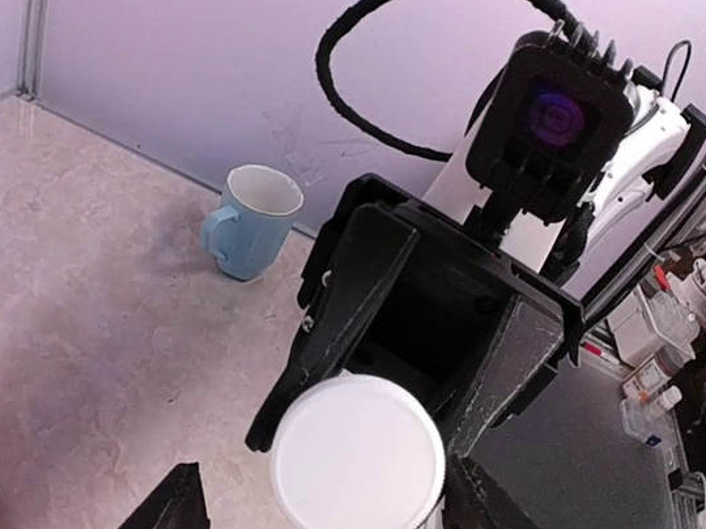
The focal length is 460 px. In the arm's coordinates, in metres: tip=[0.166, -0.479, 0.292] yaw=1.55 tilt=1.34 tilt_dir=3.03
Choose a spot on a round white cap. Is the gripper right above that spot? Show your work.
Round white cap: pixel (357, 451)
Where the gripper would land: (325, 484)
Offset right in the image ≈ -0.008 m, after correcting for the viewing angle (in raw pixels, the point is right of the landing spot)
Offset up in the image ≈ -0.008 m, after correcting for the viewing angle (in raw pixels, the point is above the landing spot)
Image right, in the arm's axes = (cos(yaw), sin(yaw)) = (cos(1.55), sin(1.55)) = (0.021, 1.000)
Image up, in the arm's axes = (-sin(yaw), cos(yaw)) = (-1.000, 0.021)
Move = offset right × image right + offset up × image up = -0.008 × (0.021, 1.000) + (-0.008) × (-1.000, 0.021) = (0.008, -0.008) m
Target = tip + move = (0.166, -0.479) + (0.008, -0.008) = (0.174, -0.487) m
Distance to move = √(0.008² + (-0.008)²) = 0.011 m
Lined up (within 0.02 m)? 0.011 < 0.02, so yes
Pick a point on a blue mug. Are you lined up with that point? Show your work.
Blue mug: pixel (243, 234)
Where the gripper would land: (325, 484)
Offset right in the image ≈ -0.005 m
Offset up in the image ≈ 0.327 m
Image right, in the arm's axes = (cos(yaw), sin(yaw)) = (cos(1.55), sin(1.55)) = (0.021, 1.000)
Image up, in the arm's axes = (-sin(yaw), cos(yaw)) = (-1.000, 0.021)
Move = offset right × image right + offset up × image up = -0.005 × (0.021, 1.000) + 0.327 × (-1.000, 0.021) = (-0.327, 0.002) m
Target = tip + move = (0.166, -0.479) + (-0.327, 0.002) = (-0.161, -0.477) m
Distance to move = √((-0.327)² + 0.002²) = 0.327 m
Lined up (within 0.02 m)? 0.327 ≥ 0.02, so no
